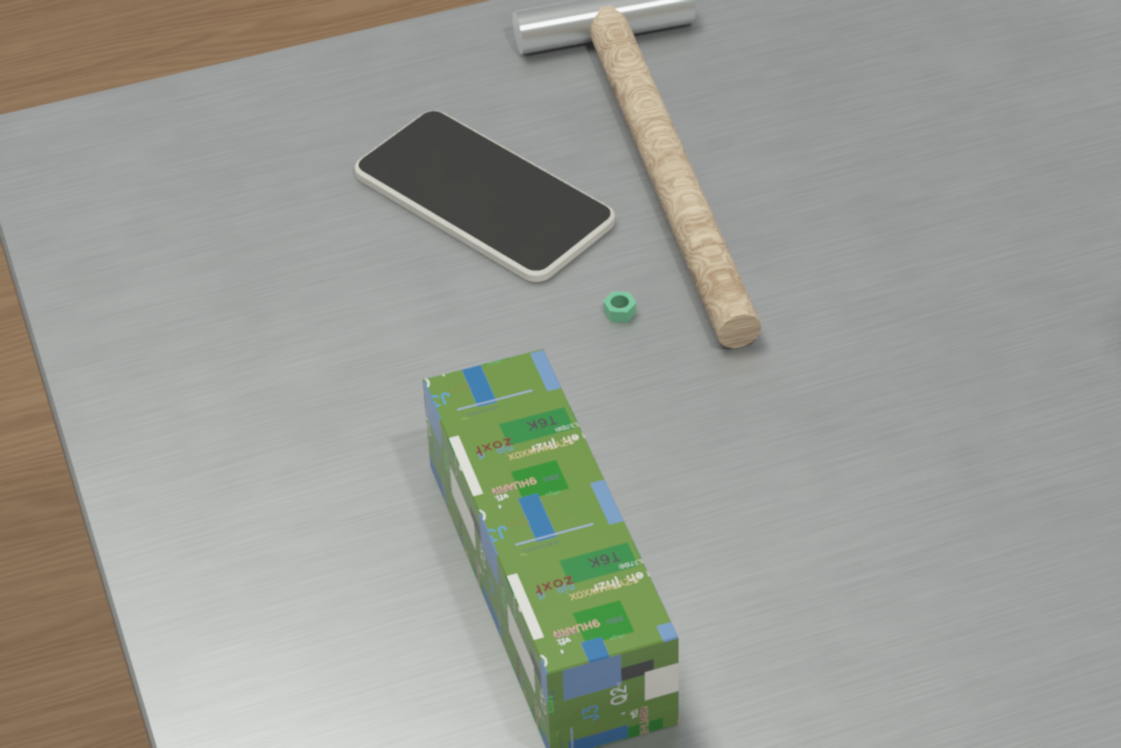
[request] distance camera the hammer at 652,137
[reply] Around 5.3 ft
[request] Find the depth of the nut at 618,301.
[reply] Around 5.1 ft
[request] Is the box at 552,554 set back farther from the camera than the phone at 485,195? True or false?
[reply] False
